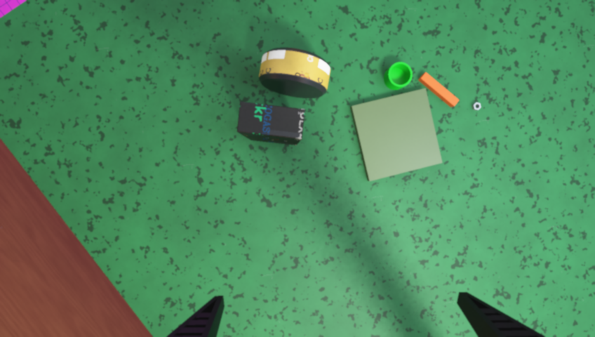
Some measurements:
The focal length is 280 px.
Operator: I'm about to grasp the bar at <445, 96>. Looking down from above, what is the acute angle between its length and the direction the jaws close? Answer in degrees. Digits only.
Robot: 39
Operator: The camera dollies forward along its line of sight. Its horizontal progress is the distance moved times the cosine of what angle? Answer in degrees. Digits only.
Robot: 87
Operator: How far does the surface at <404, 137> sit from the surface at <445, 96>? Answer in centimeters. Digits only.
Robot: 8.2
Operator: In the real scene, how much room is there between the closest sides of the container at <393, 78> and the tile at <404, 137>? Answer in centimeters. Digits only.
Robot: 0.8
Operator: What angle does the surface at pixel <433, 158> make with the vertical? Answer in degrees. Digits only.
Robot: 90
